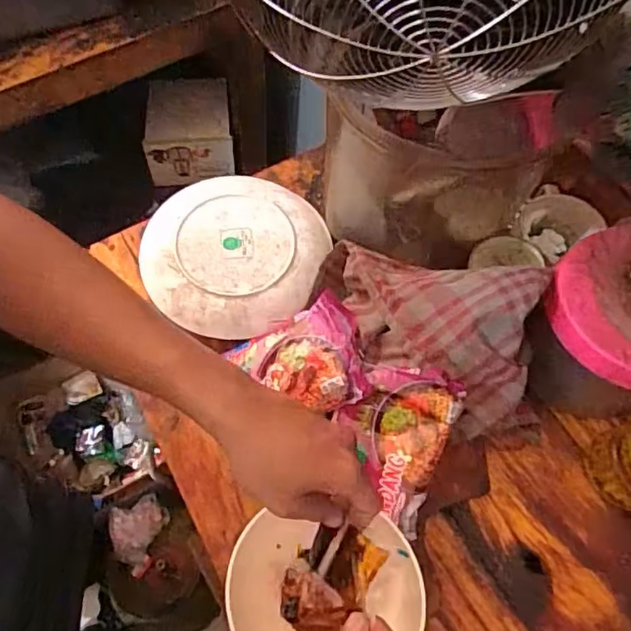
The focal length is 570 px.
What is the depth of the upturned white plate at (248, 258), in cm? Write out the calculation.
Endpoints: (138, 249), (332, 249)
Physical size ≈ 20.3 cm
Size in the image = 332 - 138 = 194 px
Distance = focal length × physical size / size in the image = 570 × 20.3 / 194 = 59.6 cm
